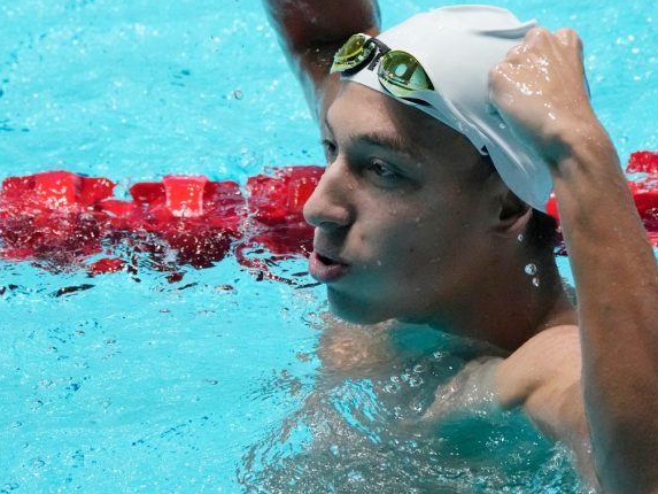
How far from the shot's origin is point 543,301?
17.8 ft

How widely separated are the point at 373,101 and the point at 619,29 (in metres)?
6.62

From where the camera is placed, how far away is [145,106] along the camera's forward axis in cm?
1094

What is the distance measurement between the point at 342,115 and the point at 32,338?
10.4 ft

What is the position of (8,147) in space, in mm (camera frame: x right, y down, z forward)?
(-1289, -400, 10414)

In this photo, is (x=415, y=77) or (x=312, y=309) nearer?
(x=415, y=77)

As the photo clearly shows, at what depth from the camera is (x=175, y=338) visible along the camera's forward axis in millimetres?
8164

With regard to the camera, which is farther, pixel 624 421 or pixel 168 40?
pixel 168 40

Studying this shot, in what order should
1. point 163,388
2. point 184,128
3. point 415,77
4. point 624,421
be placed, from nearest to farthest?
point 624,421 → point 415,77 → point 163,388 → point 184,128

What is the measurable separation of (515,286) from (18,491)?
2029 millimetres

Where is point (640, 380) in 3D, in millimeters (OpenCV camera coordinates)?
(480, 206, 4001)

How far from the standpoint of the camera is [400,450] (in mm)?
5785

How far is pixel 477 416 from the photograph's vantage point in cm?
539

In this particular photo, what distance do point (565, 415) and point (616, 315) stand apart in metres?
0.65

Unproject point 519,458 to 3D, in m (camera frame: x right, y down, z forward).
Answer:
(0.40, 0.44, 5.43)

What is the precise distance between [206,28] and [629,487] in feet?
26.4

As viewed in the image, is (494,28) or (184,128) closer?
(494,28)

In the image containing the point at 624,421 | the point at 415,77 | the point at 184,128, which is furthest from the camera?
the point at 184,128

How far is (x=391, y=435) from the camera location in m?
5.84

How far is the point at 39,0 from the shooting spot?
40.4 feet

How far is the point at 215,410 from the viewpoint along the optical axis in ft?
24.5

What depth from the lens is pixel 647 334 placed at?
4.02 m

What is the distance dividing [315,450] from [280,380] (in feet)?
4.02
